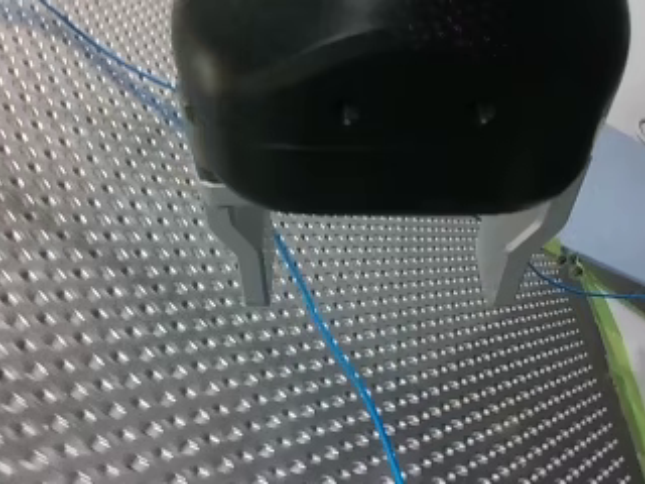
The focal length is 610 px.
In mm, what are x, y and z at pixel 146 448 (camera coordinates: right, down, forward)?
(-85, 99, 293)

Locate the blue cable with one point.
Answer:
(343,366)

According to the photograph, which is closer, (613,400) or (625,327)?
(613,400)

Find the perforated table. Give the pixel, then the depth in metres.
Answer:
(51,333), 0.309 metres

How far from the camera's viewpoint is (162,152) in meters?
0.476

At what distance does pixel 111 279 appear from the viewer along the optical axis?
0.356 metres

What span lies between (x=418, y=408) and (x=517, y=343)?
0.196 meters

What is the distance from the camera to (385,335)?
470 millimetres

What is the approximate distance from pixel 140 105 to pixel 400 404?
0.312m

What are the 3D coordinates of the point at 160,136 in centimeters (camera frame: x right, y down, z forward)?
(-12.8, -8.3, 48.9)

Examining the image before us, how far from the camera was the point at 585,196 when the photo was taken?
0.994 m

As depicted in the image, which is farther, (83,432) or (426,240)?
(426,240)

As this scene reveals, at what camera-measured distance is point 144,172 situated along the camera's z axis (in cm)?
44.4

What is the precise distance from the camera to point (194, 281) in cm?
39.4

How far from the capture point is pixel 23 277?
0.327 meters

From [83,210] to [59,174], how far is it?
32 mm

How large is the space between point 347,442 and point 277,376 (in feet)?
0.193

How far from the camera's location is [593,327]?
724 millimetres

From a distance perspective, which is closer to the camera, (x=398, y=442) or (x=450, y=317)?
(x=398, y=442)
